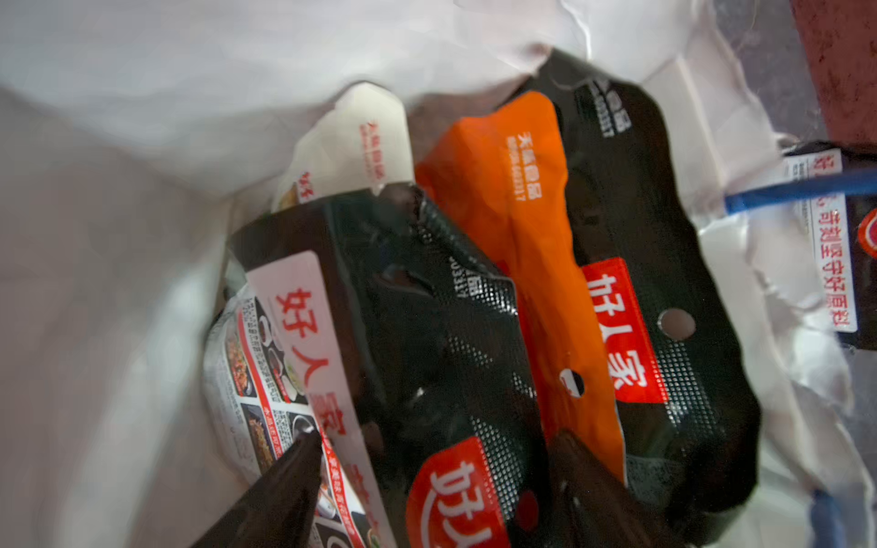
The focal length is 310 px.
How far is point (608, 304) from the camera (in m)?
0.10
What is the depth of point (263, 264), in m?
0.09
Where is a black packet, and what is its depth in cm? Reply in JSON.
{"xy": [430, 343], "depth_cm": 8.1}
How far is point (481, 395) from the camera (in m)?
0.08
